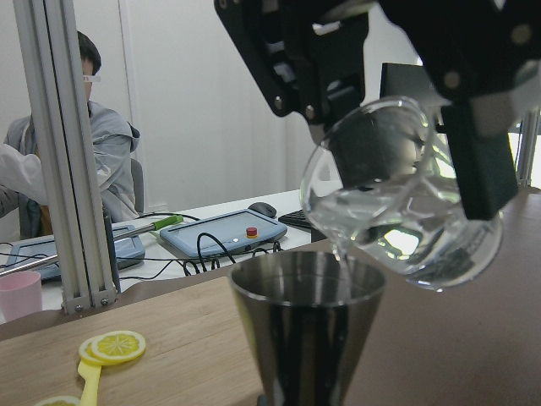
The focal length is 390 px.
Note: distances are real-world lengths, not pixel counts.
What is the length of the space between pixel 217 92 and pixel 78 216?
2.284 metres

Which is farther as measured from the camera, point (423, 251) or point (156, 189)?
point (156, 189)

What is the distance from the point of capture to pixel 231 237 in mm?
1025

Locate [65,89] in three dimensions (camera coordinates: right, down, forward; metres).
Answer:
(-0.248, -0.140, 0.474)

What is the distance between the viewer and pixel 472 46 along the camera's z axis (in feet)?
0.321

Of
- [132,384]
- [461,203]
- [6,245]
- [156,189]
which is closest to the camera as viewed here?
[461,203]

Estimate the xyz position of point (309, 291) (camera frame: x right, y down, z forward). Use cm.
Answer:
(1.7, 3.8, 17.1)

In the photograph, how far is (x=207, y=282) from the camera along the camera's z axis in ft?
1.948

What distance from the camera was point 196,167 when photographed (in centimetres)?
270.7

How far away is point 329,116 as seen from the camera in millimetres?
159

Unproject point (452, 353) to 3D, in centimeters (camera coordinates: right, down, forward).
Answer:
(20.9, 17.0, 45.1)

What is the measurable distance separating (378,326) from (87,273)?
39.7 centimetres

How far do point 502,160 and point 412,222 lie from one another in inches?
1.33

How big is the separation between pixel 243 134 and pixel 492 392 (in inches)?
101.62

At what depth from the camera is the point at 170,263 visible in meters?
0.928

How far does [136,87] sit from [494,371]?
7.839 feet

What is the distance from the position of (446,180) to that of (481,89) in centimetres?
3.4

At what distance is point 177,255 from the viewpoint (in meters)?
0.991

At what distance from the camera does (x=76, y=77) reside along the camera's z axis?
1.563 ft

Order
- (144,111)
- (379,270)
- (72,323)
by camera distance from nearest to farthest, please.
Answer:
(379,270) < (72,323) < (144,111)

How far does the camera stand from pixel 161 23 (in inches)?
93.20

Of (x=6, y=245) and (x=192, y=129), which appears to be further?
(x=192, y=129)
